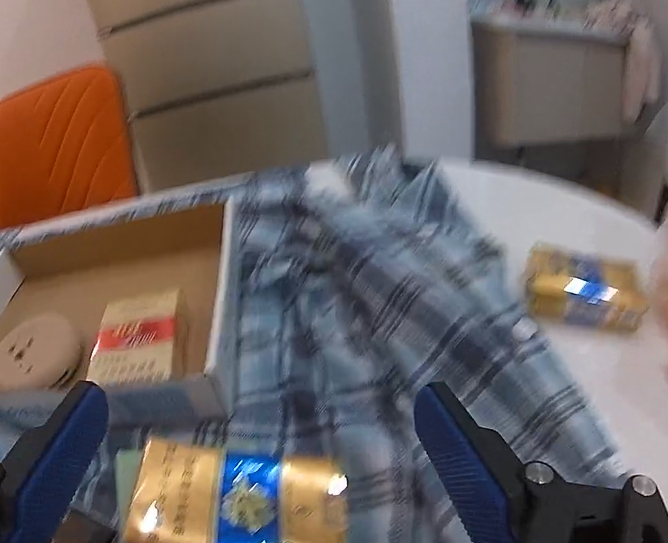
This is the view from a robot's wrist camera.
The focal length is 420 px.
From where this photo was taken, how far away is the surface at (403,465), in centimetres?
17.4 centimetres
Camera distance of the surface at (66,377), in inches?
9.1 inches
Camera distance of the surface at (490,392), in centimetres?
18.2 centimetres
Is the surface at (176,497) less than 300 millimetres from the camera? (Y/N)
Y
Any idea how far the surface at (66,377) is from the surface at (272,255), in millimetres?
182 millimetres
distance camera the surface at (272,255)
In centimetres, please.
32.5 centimetres
